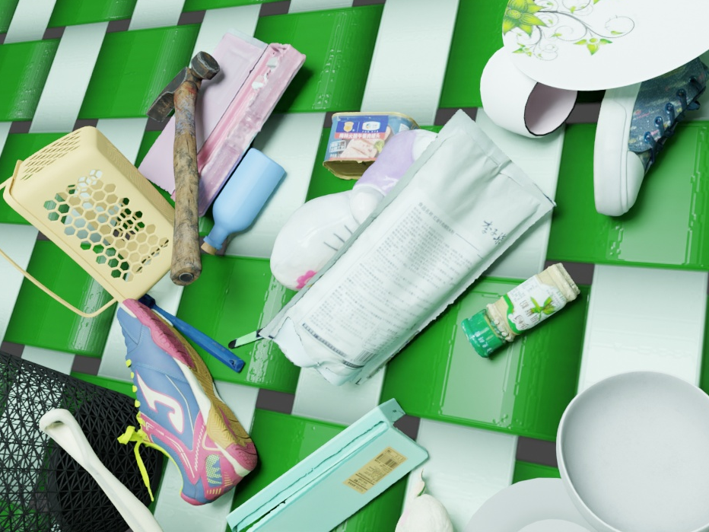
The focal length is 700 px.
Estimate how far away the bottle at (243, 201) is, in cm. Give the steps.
Edges: (269, 158), (206, 252)
True size ≈ 13.3 cm
Apparent size = sqrt((269 - 206)^2 + (252 - 158)^2) = 113 px
Depth = focal length * true size / apparent size = 700 * 13.3 / 113 = 82.4 cm
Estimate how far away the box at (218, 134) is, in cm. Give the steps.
Edges: (270, 43), (172, 197)
True size ≈ 22.9 cm
Apparent size = sqrt((270 - 172)^2 + (197 - 43)^2) = 183 px
Depth = focal length * true size / apparent size = 700 * 22.9 / 183 = 87.6 cm
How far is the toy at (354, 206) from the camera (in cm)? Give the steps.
Edges: (415, 129), (279, 283)
True size ≈ 20.2 cm
Apparent size = sqrt((415 - 279)^2 + (283 - 129)^2) = 205 px
Depth = focal length * true size / apparent size = 700 * 20.2 / 205 = 69.0 cm
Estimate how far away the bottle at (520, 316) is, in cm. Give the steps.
Edges: (469, 342), (571, 277)
True size ≈ 11.1 cm
Apparent size = sqrt((571 - 469)^2 + (342 - 277)^2) = 121 px
Depth = focal length * true size / apparent size = 700 * 11.1 / 121 = 64.2 cm
